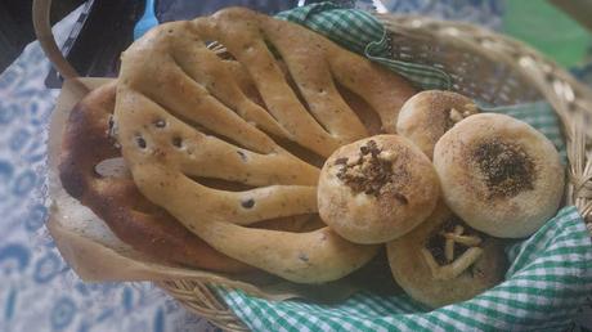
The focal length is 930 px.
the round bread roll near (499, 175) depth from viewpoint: 67.9 centimetres.
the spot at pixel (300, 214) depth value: 72.2 centimetres.
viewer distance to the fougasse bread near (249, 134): 74.0 centimetres.
